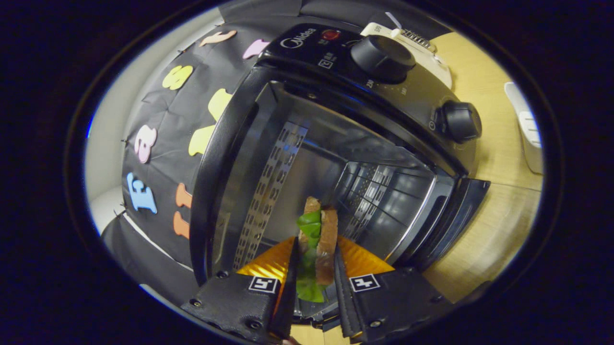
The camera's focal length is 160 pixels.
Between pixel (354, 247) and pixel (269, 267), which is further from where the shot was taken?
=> Pixel (354, 247) lies farther out.
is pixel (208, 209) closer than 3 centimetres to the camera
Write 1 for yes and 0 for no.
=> 0
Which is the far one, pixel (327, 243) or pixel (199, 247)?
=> Pixel (327, 243) is further away.
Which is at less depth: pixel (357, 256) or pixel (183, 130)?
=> Pretty sure it's pixel (357, 256).
